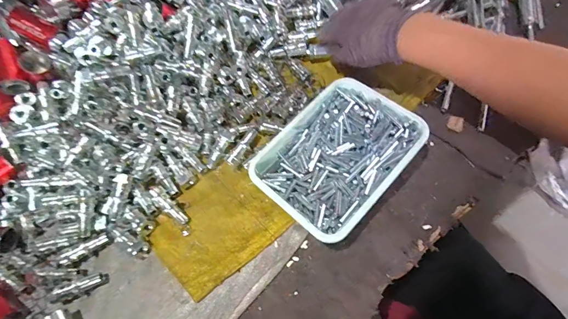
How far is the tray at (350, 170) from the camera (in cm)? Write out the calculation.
Opposite edges: (390, 99), (289, 215)
Physical size ≈ 17.2 cm
Apparent size = √((390 − 289)² + (215 − 99)²) = 154 px
Focal length ≈ 330 px
Depth = focal length × physical size ÷ apparent size = 330 × 17.2 ÷ 154 = 36.9 cm
